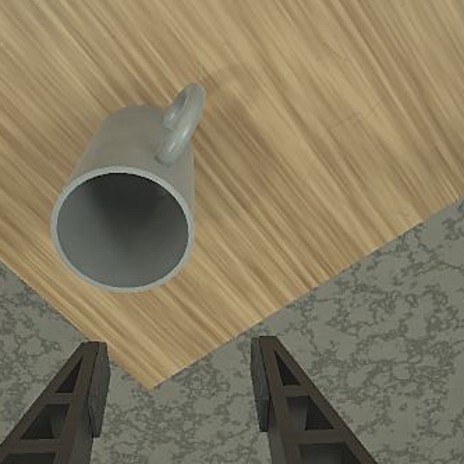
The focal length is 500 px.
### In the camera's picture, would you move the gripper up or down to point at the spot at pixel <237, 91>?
up

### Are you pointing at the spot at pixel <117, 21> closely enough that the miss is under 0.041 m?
no

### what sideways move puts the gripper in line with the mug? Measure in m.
left: 0.036

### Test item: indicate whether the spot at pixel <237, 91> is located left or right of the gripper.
right

